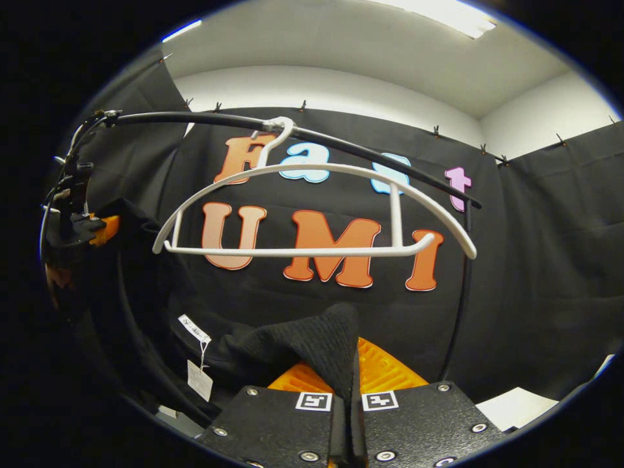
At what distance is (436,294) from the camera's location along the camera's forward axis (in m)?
0.793

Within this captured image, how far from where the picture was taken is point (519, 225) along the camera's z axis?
2.381ft

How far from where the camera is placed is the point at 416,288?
0.811 m

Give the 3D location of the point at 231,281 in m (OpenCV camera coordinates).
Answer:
(-0.362, 0.234, 0.855)

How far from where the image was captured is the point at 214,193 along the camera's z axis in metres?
0.888

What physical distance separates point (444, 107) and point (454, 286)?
190.9cm

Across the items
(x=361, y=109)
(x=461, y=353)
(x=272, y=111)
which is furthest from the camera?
(x=361, y=109)

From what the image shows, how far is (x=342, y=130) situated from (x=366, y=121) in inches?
5.99

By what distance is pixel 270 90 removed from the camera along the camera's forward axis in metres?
1.234

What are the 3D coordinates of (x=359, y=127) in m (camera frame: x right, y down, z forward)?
(0.224, -0.638, 0.936)

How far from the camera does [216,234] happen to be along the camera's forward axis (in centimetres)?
88.6

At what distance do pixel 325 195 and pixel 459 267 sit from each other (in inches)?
30.18

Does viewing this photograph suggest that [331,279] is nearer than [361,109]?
Yes

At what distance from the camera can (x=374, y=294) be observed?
0.811 metres

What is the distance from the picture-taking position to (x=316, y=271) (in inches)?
33.45

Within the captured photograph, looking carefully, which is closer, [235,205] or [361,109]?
[235,205]

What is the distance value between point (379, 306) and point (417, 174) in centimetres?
68.1

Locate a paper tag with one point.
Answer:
(199, 380)

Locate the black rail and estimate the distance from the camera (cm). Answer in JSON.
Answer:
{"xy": [341, 146], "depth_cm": 27.3}

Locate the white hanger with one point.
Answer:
[315,252]
